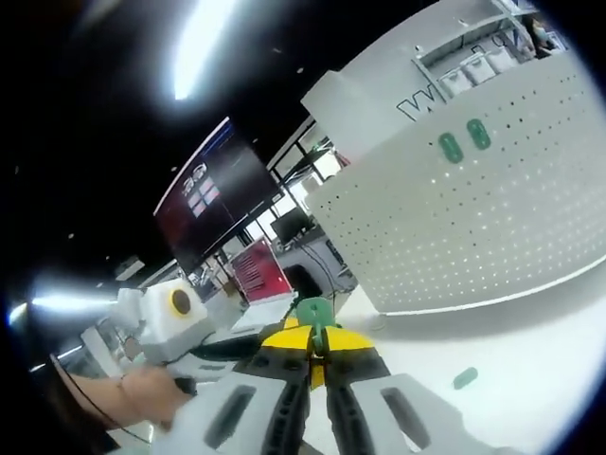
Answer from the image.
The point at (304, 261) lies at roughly 9 ft from the camera.
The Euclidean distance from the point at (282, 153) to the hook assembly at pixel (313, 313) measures 15 ft.
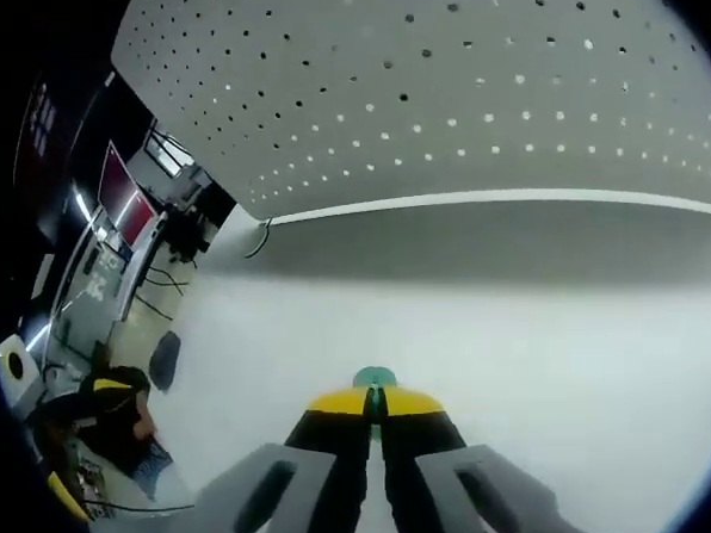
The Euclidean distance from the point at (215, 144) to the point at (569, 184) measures 1 ft.
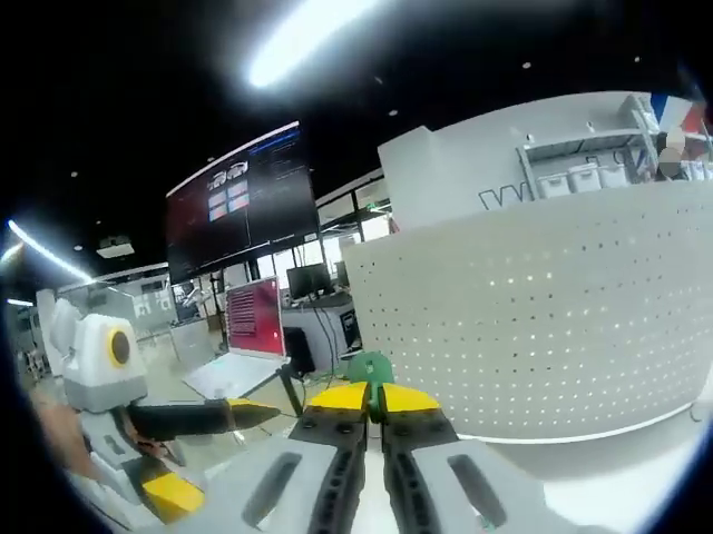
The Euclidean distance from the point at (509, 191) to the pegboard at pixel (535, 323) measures 9 ft.
